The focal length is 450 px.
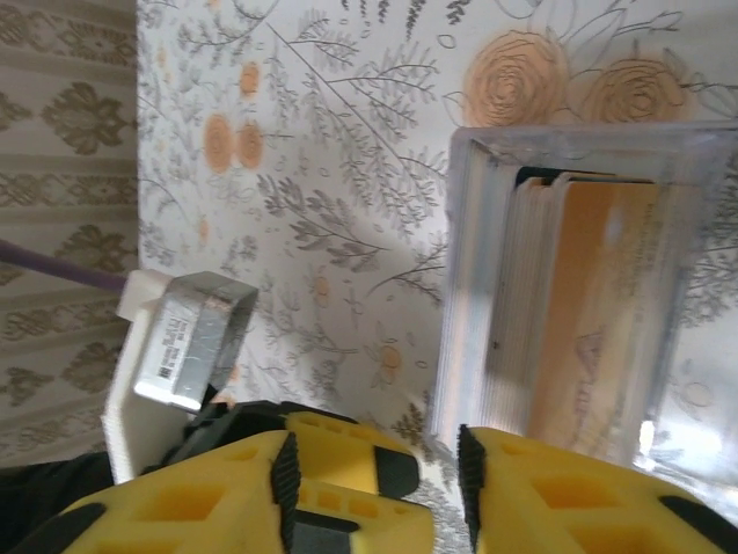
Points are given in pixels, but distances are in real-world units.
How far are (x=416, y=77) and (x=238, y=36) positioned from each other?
0.147 meters

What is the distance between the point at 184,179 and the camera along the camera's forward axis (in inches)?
13.87

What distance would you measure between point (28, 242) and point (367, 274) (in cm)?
40.3

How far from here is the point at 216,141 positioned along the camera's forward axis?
0.312 meters

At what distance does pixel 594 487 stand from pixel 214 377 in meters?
0.122

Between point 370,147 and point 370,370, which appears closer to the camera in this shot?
point 370,147

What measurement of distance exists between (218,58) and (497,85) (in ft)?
0.687

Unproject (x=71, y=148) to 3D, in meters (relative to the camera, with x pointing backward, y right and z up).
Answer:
(-0.445, -0.295, 0.127)

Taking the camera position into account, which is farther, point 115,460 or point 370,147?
point 370,147

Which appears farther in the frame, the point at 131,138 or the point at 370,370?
the point at 131,138

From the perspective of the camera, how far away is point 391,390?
22.6 cm

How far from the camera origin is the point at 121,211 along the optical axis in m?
0.497

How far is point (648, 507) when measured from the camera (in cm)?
6.0

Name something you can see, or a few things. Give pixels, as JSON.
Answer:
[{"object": "tan card", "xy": [590, 325]}, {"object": "box walls", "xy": [464, 289]}]

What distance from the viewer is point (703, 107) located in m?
0.124

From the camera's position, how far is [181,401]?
0.145 metres

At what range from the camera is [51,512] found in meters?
0.157

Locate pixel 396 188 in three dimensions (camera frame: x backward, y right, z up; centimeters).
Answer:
(-20.6, 1.3, 4.0)
